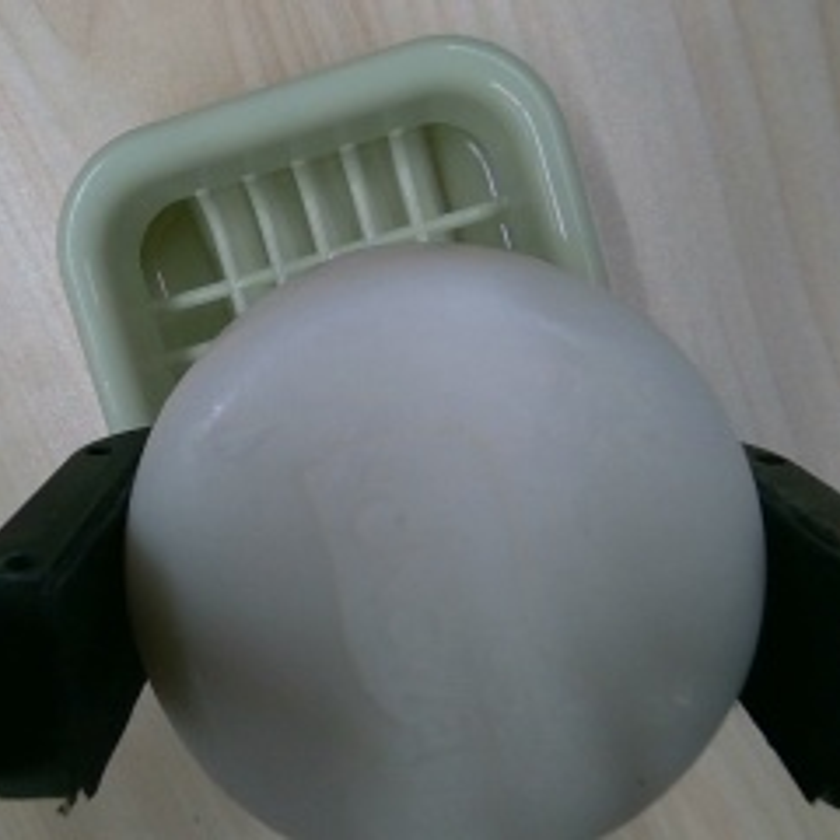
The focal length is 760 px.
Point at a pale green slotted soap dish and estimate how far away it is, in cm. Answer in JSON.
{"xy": [393, 148], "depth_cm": 13.4}
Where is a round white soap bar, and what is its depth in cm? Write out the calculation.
Pixel: (446, 533)
Edge pixels: (131, 542), (761, 542)
Size in pixels = 761 − 131 = 630 px
Real size ≈ 6.1 cm
Depth = focal length × real size / size in pixels = 760 × 6.1 / 630 = 7.4 cm
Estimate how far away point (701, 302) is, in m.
0.15
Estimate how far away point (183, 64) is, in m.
0.15
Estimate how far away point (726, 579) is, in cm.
7.1
